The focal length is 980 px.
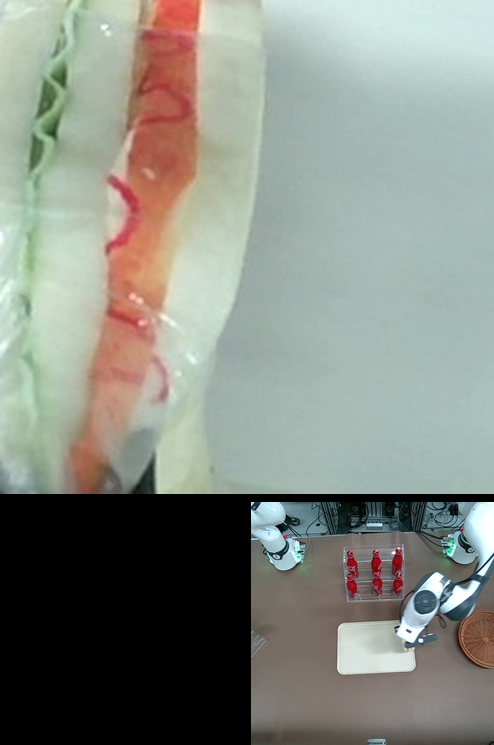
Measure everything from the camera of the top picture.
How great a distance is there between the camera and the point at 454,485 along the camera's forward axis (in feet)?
1.12

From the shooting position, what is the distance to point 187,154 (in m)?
0.14

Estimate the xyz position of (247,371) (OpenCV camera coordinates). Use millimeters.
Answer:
(0, 39, 318)

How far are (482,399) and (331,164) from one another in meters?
0.10

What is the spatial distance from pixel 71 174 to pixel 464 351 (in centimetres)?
21.2

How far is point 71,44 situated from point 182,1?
2.1cm

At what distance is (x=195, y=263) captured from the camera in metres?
0.14

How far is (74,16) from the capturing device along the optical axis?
0.485 feet

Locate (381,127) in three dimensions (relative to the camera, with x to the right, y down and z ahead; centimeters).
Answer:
(3.9, -3.6, 29.3)

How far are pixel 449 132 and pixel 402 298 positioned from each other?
0.179 ft

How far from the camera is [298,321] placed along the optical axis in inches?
12.34

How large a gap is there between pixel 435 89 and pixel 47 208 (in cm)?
18.1

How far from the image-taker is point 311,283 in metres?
0.31

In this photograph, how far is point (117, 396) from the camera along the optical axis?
13.1 cm

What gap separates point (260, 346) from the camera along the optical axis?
31.5 cm

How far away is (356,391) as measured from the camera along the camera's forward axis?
325 mm

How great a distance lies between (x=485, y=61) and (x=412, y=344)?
0.09m

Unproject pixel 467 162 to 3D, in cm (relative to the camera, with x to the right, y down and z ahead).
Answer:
(6.5, -2.6, 30.0)
